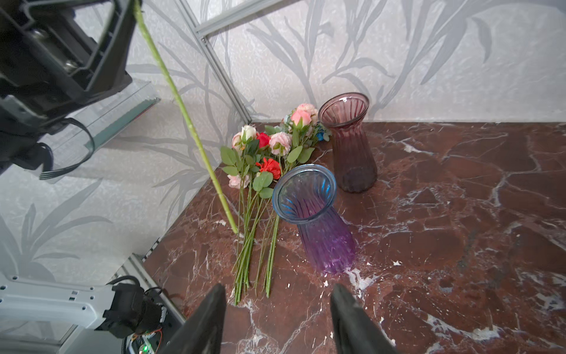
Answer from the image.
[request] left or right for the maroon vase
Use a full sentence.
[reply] To line up with the maroon vase, the gripper must shift right.
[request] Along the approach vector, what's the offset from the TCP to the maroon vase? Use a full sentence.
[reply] The maroon vase lies ahead of the gripper tips, along the gripper axis, by 34.2cm.
